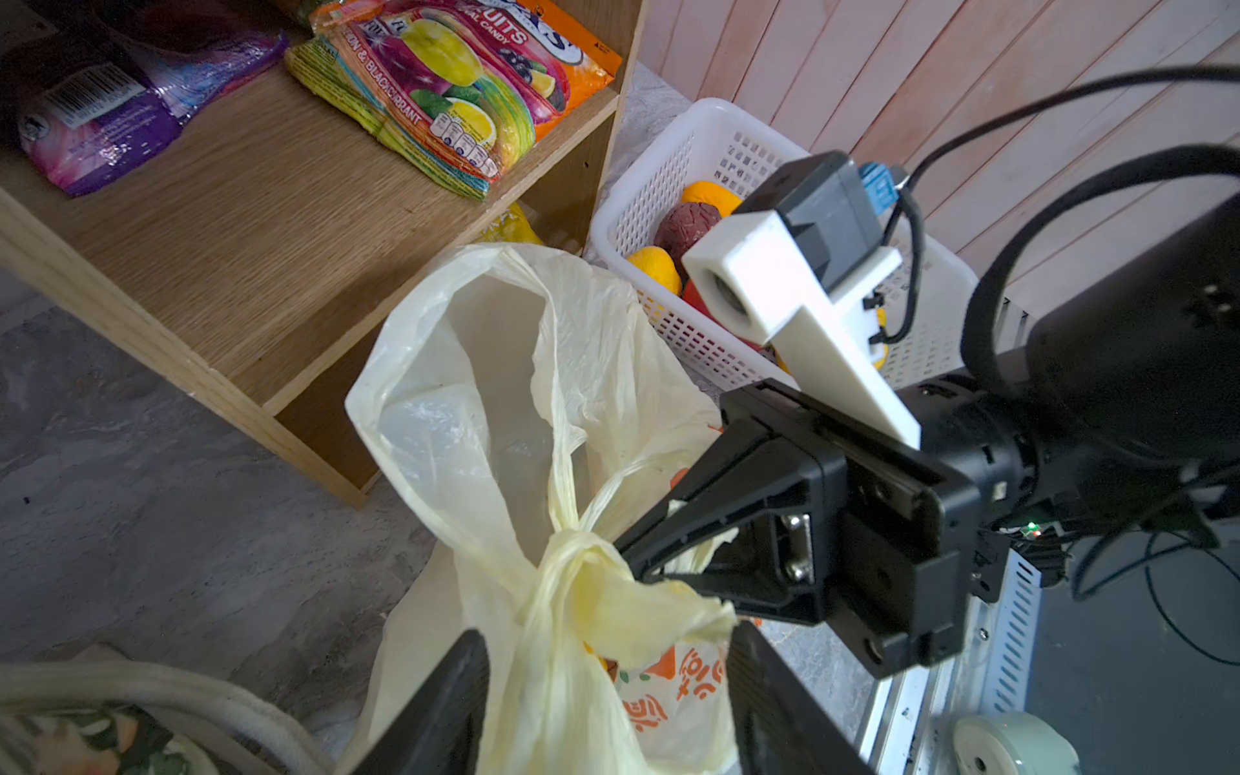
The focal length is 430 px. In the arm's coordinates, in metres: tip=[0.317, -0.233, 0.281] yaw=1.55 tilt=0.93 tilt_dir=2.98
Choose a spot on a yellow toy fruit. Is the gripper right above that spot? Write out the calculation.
Yellow toy fruit: at (656, 256)
Where the gripper would land: (537, 634)
Error right in the image: about 0.090 m
Error up in the image: about 0.298 m
Image right, in the arm's axes = (cos(yaw), sin(yaw)) = (cos(1.55), sin(1.55)) = (0.021, 1.000)
Image up, in the arm's axes = (-sin(yaw), cos(yaw)) = (-1.000, 0.021)
Move = error right * image right + error up * image up = 0.090 * (0.021, 1.000) + 0.298 * (-1.000, 0.021) = (-0.296, 0.096) m
Target = tip + move = (0.317, -0.233) + (-0.296, 0.096) = (0.021, -0.137) m
Distance to move = sqrt((-0.296)^2 + 0.096^2) = 0.311 m
Lined up (within 0.02 m)? 0.311 >= 0.02, so no
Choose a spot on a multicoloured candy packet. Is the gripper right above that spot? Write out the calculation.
Multicoloured candy packet: at (458, 79)
Where the gripper would land: (537, 634)
Error right in the image: about -0.072 m
Error up in the image: about 0.267 m
Image right, in the arm's axes = (cos(yaw), sin(yaw)) = (cos(1.55), sin(1.55)) = (0.021, 1.000)
Image up, in the arm's axes = (-sin(yaw), cos(yaw)) = (-1.000, 0.021)
Move = error right * image right + error up * image up = -0.072 * (0.021, 1.000) + 0.267 * (-1.000, 0.021) = (-0.269, -0.066) m
Target = tip + move = (0.317, -0.233) + (-0.269, -0.066) = (0.048, -0.299) m
Distance to move = sqrt((-0.269)^2 + (-0.066)^2) = 0.277 m
Lined up (within 0.02 m)? 0.277 >= 0.02, so no
